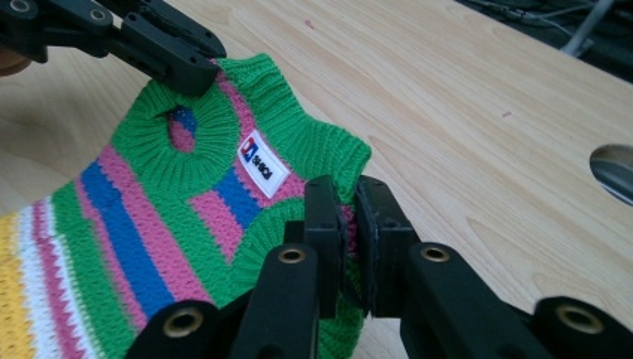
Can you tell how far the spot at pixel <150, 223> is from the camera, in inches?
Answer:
approx. 6.2 inches
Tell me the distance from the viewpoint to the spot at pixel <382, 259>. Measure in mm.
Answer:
approx. 76 millimeters
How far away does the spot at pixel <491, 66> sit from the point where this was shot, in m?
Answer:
approx. 0.249 meters
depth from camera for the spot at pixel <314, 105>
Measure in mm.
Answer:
approx. 226 millimeters
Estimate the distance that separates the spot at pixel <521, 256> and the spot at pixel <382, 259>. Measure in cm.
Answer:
approx. 12.8 centimeters
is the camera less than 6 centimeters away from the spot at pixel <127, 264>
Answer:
no
